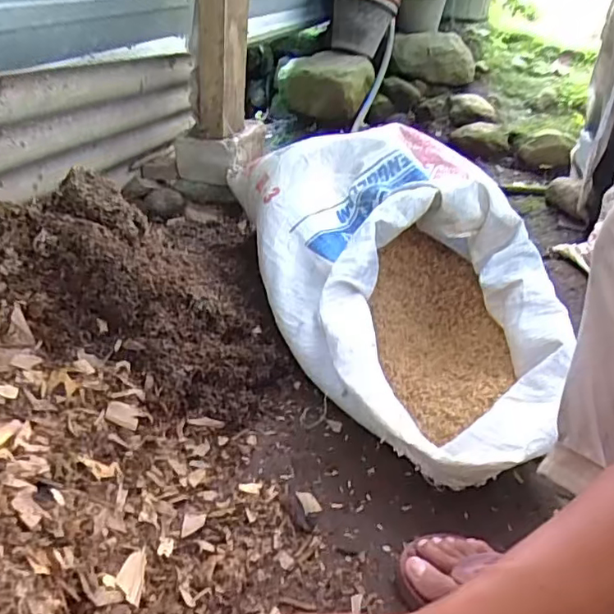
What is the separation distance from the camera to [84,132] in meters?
1.022

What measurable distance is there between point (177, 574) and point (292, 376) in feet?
1.096

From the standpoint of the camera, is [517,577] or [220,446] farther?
[220,446]

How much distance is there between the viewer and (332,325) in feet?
2.309

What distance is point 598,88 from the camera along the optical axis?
5.265ft

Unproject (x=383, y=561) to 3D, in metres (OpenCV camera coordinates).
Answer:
(0.080, 0.264, 0.594)

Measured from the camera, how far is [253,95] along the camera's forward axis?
245.7cm

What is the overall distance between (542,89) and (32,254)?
2.239 metres

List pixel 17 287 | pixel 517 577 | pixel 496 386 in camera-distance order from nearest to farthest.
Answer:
pixel 517 577 → pixel 17 287 → pixel 496 386

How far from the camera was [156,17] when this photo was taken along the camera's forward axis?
1183 millimetres

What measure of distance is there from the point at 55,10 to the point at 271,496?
799mm

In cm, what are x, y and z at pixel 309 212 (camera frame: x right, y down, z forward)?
(0.3, -15.6, 94.0)

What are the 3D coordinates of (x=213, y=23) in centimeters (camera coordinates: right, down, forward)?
(-18.7, -56.8, 114.4)

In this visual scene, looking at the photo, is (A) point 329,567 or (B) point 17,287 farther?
(B) point 17,287

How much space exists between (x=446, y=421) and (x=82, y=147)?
79.2cm

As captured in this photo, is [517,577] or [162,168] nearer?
[517,577]

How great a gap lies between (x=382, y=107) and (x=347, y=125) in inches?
6.10

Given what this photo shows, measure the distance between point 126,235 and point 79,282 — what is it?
0.124 metres

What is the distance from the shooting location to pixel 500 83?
93.24 inches

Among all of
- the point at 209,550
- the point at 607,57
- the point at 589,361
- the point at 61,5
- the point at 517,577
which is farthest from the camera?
the point at 607,57

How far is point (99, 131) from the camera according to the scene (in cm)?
106.5

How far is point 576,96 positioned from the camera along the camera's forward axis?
86.50 inches

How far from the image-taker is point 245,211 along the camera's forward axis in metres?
1.290
